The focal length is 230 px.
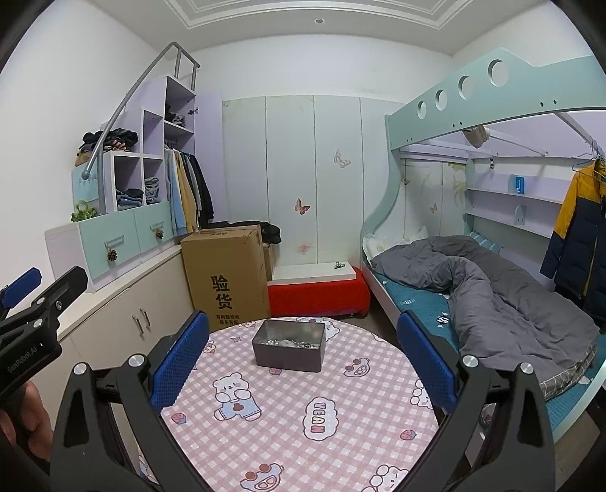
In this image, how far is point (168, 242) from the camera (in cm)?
128.2

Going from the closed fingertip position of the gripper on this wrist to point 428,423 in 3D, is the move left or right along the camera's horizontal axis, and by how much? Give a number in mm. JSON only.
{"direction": "right", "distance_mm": 209}

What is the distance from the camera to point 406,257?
158.4cm

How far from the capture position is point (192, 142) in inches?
64.65

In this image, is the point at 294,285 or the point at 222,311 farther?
the point at 294,285

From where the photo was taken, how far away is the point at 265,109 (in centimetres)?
168.8

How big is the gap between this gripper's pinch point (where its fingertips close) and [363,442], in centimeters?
31.3

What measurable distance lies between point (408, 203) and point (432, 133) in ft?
2.906

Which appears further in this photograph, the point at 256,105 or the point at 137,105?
the point at 256,105

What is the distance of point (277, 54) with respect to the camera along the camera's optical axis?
1555 mm

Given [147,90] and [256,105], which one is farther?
[256,105]

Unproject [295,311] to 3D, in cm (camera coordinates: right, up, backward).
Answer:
(-5.1, -49.7, -174.6)

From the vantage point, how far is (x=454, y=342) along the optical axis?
0.788m

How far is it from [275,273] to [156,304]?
101.9 centimetres

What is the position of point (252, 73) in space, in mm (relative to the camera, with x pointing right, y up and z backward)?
(-438, 1515, -1599)

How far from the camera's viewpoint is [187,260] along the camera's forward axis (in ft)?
4.112

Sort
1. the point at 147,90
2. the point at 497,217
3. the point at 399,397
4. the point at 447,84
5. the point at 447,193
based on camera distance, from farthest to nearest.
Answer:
the point at 447,193 → the point at 497,217 → the point at 147,90 → the point at 447,84 → the point at 399,397

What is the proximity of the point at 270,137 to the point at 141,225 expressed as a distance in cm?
122.2

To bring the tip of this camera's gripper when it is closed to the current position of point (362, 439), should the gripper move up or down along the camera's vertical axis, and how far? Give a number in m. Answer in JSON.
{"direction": "down", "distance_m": 0.267}

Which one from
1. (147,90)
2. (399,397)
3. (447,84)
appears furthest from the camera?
(147,90)

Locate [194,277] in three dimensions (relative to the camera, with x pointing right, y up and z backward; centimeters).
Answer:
(-64.0, -18.2, -128.2)

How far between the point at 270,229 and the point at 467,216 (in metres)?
1.918

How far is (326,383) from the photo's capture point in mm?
402

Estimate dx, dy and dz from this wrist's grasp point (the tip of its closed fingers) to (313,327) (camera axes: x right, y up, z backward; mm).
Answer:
(24, -145, -379)

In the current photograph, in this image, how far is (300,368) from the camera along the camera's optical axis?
0.436m

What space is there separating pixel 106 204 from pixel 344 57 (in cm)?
212.9

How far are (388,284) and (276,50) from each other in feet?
7.088
